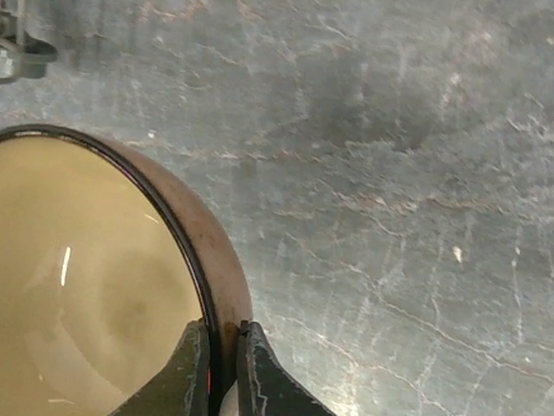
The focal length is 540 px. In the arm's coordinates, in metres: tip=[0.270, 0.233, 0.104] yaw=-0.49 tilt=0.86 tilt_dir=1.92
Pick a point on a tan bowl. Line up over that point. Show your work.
Tan bowl: pixel (72, 258)
Going straight down, the gripper lands at: (385, 249)
Offset right in the picture ~ -0.081 m
Offset up in the picture ~ 0.002 m
Picture right, in the arm's axes = (cos(yaw), sin(yaw)) = (cos(-0.49), sin(-0.49)) = (0.882, -0.471)
Picture up, in the arm's axes = (-sin(yaw), cos(yaw)) = (0.471, 0.882)
Move = offset right * picture right + offset up * picture up = -0.081 * (0.882, -0.471) + 0.002 * (0.471, 0.882) = (-0.071, 0.040) m
Target = tip + move = (0.270, 0.233) + (-0.071, 0.040) = (0.199, 0.273) m
Length of the move = sqrt((-0.071)**2 + 0.040**2) = 0.081 m
Lined up before moving (within 0.02 m)? 0.081 >= 0.02, so no
